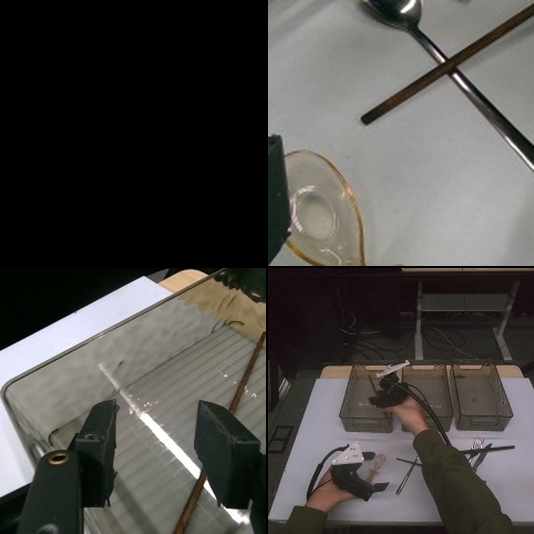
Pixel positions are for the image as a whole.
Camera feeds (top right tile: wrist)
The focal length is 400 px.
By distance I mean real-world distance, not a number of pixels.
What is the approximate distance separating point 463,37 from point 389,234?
0.12 m

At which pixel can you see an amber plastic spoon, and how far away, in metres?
[334, 241], 0.139 metres

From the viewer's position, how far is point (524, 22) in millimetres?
223

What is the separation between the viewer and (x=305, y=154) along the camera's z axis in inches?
6.27

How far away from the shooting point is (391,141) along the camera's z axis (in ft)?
0.55

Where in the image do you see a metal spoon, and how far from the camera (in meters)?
(460, 79), 0.191 meters

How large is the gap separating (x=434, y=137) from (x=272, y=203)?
0.10 m

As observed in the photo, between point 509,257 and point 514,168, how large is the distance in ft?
0.13

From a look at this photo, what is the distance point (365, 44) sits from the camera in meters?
0.20

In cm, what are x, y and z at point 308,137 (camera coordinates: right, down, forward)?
(-3.7, 0.2, 16.8)

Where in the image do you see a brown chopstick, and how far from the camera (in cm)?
(505, 28), 21.4 cm

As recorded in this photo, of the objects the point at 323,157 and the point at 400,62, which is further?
the point at 400,62

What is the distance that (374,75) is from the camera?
0.19 metres

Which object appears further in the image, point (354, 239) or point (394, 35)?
point (394, 35)

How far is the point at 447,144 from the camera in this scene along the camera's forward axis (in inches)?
6.60

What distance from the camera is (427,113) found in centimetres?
17.8

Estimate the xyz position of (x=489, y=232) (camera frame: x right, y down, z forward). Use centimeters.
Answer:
(3.3, 3.7, 14.4)

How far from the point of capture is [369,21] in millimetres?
216

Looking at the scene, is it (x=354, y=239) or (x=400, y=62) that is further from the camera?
(x=400, y=62)

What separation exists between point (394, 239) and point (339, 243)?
0.02 m
